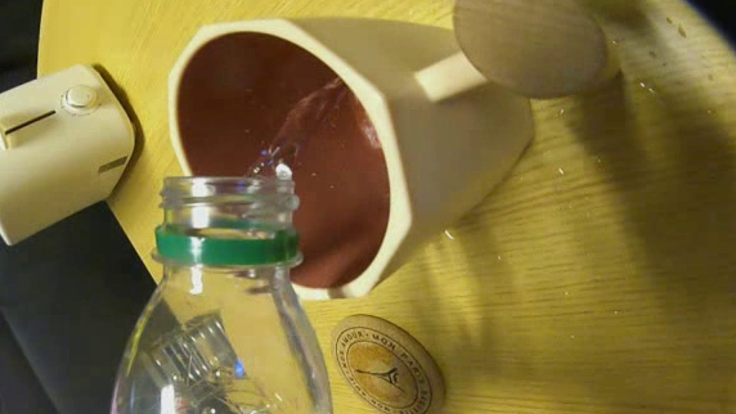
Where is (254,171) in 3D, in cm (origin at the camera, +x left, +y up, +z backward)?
(3.8, 1.5, -14.3)

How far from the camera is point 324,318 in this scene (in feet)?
0.994

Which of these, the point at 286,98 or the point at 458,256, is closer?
the point at 286,98

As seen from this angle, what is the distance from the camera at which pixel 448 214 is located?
4.21 inches

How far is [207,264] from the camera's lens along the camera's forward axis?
80mm

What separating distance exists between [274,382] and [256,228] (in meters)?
0.039

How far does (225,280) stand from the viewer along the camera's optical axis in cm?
8.2

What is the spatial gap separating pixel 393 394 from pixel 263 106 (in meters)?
0.245

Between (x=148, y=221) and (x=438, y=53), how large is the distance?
45.5 cm

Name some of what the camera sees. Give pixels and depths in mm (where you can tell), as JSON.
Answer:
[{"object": "cream cup", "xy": [431, 118], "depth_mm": 85}, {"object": "wooden table", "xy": [625, 329]}, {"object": "cream toy toaster", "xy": [39, 151], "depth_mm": 276}, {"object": "clear plastic bottle", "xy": [220, 408]}, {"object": "plain round wooden disc", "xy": [530, 35]}, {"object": "small round coaster", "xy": [390, 367], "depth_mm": 270}]

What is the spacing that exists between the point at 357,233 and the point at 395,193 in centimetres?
5.9

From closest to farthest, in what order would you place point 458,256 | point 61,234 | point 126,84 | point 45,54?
point 458,256 < point 126,84 < point 45,54 < point 61,234

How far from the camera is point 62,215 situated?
400 millimetres

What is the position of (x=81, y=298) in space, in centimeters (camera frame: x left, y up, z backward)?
(42.7, -14.2, -51.3)

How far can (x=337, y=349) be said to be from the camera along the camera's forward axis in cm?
30.9

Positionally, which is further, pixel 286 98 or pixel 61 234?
pixel 61 234

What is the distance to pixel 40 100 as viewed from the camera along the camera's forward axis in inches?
11.31

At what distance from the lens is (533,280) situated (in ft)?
0.595
